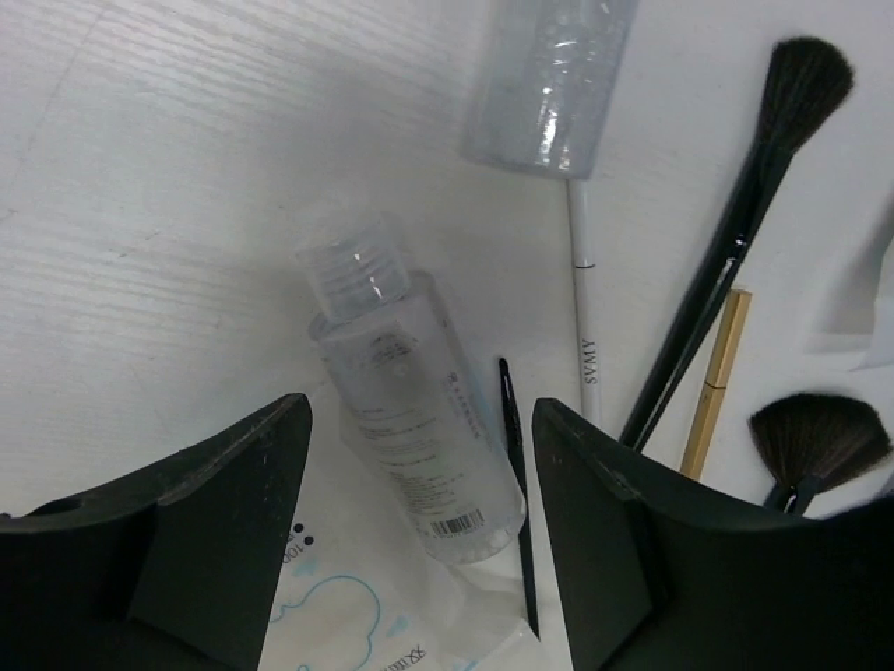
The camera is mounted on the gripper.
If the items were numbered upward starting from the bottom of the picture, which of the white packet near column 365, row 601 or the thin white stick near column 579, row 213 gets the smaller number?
the white packet

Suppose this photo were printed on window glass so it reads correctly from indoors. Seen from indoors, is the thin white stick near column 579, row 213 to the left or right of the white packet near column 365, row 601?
right

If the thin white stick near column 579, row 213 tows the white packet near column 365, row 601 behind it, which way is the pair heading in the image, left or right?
right

